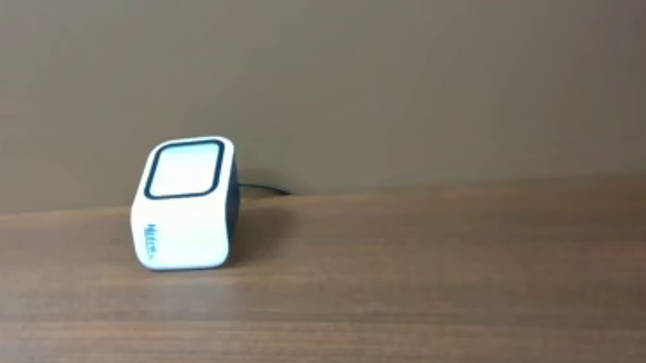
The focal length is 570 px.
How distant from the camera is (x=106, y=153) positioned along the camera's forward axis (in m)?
0.643

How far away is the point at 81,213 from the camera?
663 mm

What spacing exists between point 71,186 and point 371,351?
448mm

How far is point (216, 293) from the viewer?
475mm

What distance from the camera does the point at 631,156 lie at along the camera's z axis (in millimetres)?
617

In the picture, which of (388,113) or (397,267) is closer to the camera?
(397,267)

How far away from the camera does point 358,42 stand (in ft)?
1.912

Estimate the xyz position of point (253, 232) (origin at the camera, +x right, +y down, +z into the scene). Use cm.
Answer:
(-7.1, 5.2, 57.5)

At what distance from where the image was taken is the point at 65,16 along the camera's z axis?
58.1 centimetres

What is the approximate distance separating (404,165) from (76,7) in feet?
1.267

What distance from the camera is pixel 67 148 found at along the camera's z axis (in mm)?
643

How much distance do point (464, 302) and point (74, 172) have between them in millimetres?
468

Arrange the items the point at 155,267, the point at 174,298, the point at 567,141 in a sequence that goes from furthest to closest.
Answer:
the point at 567,141 → the point at 155,267 → the point at 174,298

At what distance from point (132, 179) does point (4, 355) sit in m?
0.280

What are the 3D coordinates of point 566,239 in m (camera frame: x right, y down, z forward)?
(0.204, 0.051, 0.516)

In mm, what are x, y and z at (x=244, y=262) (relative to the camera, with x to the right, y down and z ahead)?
(-73, 75, 523)

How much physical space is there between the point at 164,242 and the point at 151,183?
6.5 centimetres

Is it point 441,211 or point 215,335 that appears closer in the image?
point 215,335

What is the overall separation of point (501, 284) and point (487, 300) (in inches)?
1.00

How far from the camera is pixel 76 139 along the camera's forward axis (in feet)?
2.093

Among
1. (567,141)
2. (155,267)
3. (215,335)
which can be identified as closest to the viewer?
(215,335)

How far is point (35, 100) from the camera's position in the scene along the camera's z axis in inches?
24.44

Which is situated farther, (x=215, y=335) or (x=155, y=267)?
(x=155, y=267)
